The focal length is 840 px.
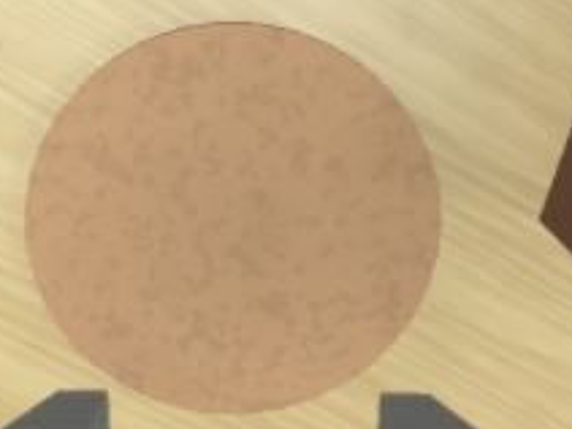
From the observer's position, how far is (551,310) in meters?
0.221

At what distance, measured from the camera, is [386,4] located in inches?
7.52

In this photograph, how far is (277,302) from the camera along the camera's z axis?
0.211 m

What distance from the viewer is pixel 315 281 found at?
0.686 ft

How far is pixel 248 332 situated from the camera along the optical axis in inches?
8.38

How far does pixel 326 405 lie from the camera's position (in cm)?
22.6

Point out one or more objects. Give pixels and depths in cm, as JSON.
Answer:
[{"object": "coaster", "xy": [231, 218], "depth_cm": 20.2}]

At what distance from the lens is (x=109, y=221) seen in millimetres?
200

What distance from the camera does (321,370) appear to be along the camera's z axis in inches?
8.58
